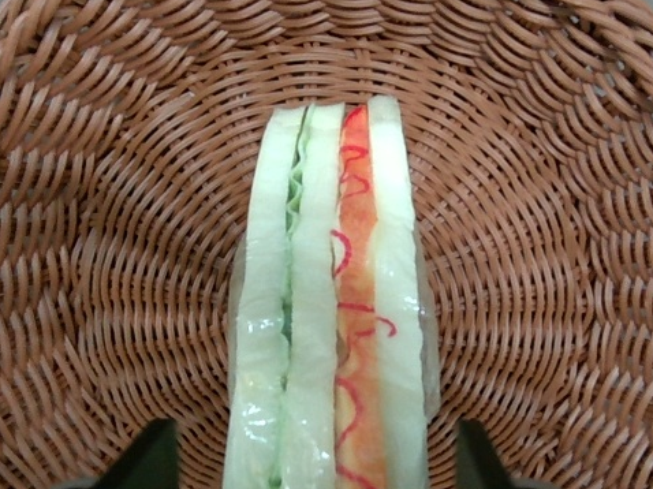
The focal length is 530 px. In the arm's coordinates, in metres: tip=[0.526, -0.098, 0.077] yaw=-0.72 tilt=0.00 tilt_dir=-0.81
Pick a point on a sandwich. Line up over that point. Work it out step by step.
Sandwich: pixel (329, 383)
Going straight down, the gripper lands at: (320, 434)
Gap right in the image ≈ 0.005 m
Gap up in the image ≈ 0.029 m
Image right, in the arm's axes = (cos(yaw), sin(yaw)) = (cos(-0.72), sin(-0.72)) = (0.752, -0.659)
Image up, in the arm's axes = (-sin(yaw), cos(yaw)) = (0.659, 0.752)
Move = gap right · image right + gap up · image up = 0.005 · (0.752, -0.659) + 0.029 · (0.659, 0.752) = (0.023, 0.019) m
Goal = tip + move = (0.526, -0.098) + (0.023, 0.019) = (0.549, -0.079) m
Distance to move = √(0.023² + 0.019²) = 0.030 m
Lined up already (within 0.02 m)? 0.030 ≥ 0.02, so no
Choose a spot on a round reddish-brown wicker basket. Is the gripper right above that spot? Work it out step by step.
Round reddish-brown wicker basket: pixel (577, 202)
Going straight down, the gripper lands at: (320, 434)
Gap right in the image ≈ 0.104 m
Gap up in the image ≈ 0.067 m
Image right, in the arm's axes = (cos(yaw), sin(yaw)) = (cos(-0.72), sin(-0.72)) = (0.752, -0.659)
Image up, in the arm's axes = (-sin(yaw), cos(yaw)) = (0.659, 0.752)
Move = gap right · image right + gap up · image up = 0.104 · (0.752, -0.659) + 0.067 · (0.659, 0.752) = (0.122, -0.018) m
Goal = tip + move = (0.526, -0.098) + (0.122, -0.018) = (0.648, -0.116) m
Distance to move = √(0.122² + (-0.018)²) = 0.123 m
Lined up (within 0.02 m)? 0.123 ≥ 0.02, so no
